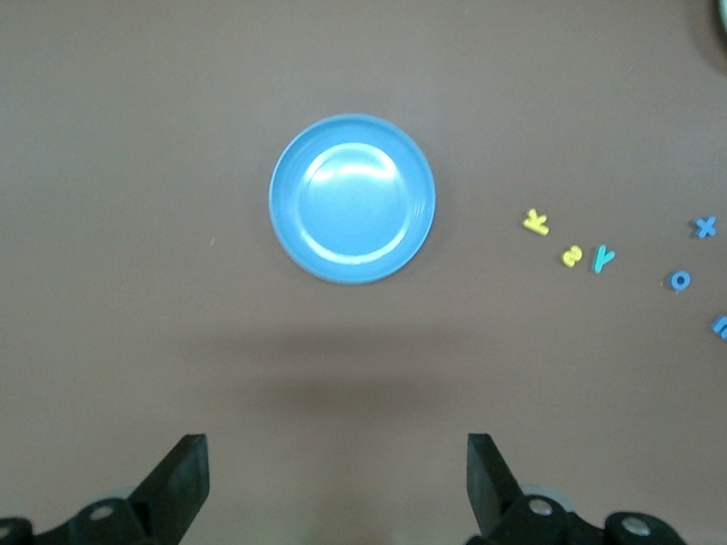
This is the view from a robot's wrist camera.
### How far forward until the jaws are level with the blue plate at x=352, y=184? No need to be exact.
Around 15 in forward.

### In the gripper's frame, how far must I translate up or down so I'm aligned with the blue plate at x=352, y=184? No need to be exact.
Shift 6 in up.

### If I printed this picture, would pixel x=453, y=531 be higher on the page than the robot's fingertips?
No.

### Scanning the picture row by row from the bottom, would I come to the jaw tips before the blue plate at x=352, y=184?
Yes.

